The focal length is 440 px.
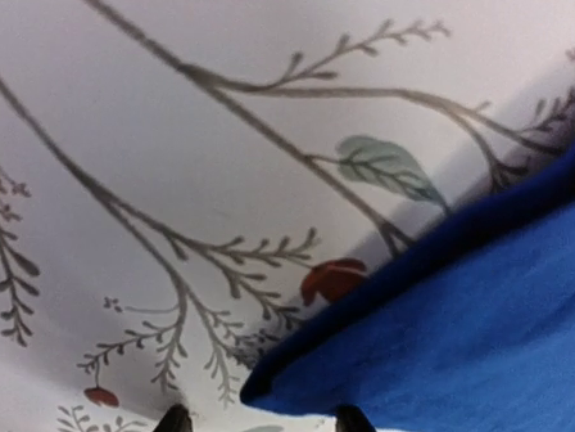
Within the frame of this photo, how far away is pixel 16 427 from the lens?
90 millimetres

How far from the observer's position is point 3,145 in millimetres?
50

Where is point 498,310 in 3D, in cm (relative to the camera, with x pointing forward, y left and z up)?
(8.6, -4.6, -2.0)

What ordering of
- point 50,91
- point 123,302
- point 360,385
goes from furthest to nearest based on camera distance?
point 360,385, point 123,302, point 50,91

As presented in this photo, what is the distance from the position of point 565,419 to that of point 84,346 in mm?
197

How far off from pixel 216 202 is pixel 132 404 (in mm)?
57

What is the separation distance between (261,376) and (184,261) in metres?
0.034

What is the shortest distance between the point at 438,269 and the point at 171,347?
0.051 m

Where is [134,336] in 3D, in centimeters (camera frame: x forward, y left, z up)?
(7.5, 2.8, -2.2)

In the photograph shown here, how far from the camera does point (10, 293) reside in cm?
6.4

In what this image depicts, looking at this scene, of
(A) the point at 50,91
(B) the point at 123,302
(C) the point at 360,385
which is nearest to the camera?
(A) the point at 50,91

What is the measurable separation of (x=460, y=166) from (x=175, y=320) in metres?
0.055

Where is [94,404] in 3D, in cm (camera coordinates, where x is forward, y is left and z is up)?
(8.6, 4.3, -4.3)

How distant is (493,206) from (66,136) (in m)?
0.067

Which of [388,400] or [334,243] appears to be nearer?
[334,243]

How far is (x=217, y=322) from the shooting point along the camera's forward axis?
0.076 metres

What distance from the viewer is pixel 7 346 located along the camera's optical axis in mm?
71

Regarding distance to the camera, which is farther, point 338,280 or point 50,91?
point 338,280

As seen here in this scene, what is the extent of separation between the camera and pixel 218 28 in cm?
4.7

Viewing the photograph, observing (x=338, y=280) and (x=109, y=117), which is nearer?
(x=109, y=117)

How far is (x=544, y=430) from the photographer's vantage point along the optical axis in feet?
0.517

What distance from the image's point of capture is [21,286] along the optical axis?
6.4 centimetres

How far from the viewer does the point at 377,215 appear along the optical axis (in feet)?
0.224
